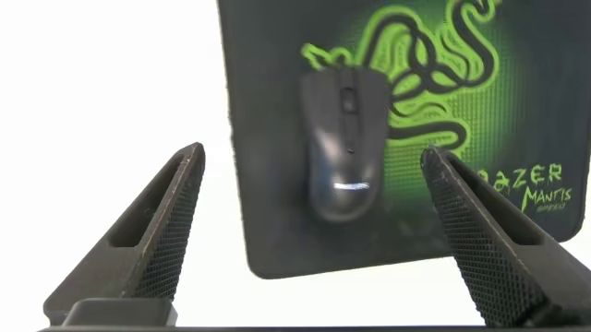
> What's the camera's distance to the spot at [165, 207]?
3.3 in from the camera.
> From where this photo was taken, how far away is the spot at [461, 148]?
Close to 8.8 in.
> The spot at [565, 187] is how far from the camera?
Maybe 9.3 in.
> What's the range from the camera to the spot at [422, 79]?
I'd say 8.4 in.
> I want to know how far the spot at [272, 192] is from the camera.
Estimated at 8.7 in.
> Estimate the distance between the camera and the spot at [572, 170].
9.2 in from the camera.
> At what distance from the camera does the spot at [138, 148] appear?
Its depth is about 8.3 in.
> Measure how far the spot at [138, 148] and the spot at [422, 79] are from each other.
Straight line: 8.2 in.
